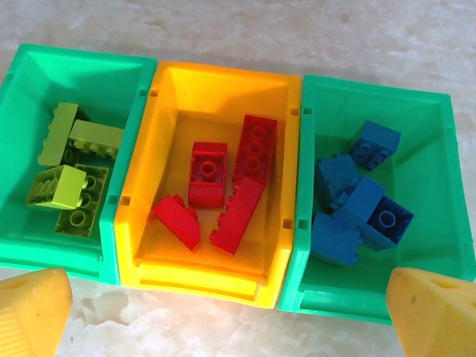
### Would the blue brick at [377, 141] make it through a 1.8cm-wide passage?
no

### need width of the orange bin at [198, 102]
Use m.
0.121m

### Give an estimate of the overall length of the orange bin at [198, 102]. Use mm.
181mm

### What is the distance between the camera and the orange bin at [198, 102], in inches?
12.1in

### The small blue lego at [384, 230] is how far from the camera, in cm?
25.9cm

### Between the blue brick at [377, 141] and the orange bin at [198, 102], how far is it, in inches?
6.4in

